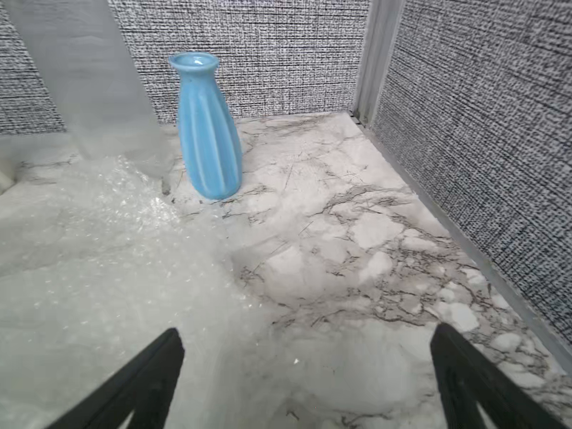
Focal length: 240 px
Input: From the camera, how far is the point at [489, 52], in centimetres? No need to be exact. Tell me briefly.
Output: The depth of the point at [489, 52] is 25 centimetres.
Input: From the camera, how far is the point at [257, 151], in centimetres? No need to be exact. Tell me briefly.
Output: The depth of the point at [257, 151] is 35 centimetres.
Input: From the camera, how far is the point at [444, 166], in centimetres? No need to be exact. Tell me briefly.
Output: The depth of the point at [444, 166] is 33 centimetres.
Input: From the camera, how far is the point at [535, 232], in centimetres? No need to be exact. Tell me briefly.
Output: The depth of the point at [535, 232] is 23 centimetres.
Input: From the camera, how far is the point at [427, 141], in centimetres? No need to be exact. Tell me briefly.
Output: The depth of the point at [427, 141] is 35 centimetres.
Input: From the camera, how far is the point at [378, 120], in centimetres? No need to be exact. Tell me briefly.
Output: The depth of the point at [378, 120] is 45 centimetres.
